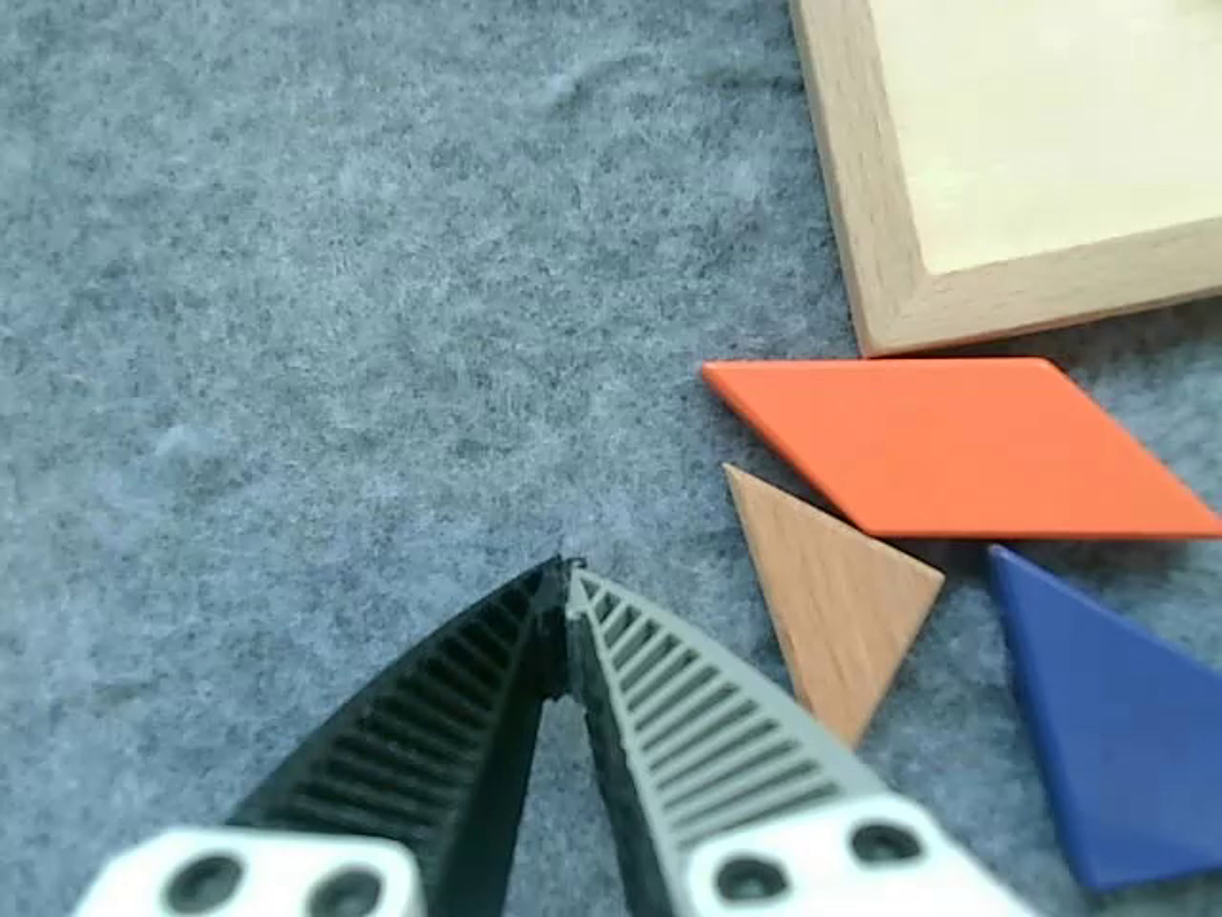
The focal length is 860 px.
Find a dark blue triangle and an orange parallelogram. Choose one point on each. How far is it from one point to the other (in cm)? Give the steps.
Dark blue triangle: pixel (1121, 711), depth: about 11.4 cm
Orange parallelogram: pixel (986, 447), depth: about 11.9 cm
Gap across the image: about 3.8 cm
Depth gap = 11.9 - 11.4 = 0.5 cm
Straight-line distance = sqrt(gap across the image^2 + depth gap^2) = sqrt(3.8^2 + 0.5^2) = 3.8 cm
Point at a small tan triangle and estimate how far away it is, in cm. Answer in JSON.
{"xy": [850, 600], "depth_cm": 12.0}
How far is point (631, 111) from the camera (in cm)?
13.8
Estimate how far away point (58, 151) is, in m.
0.150
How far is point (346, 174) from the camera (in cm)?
14.3
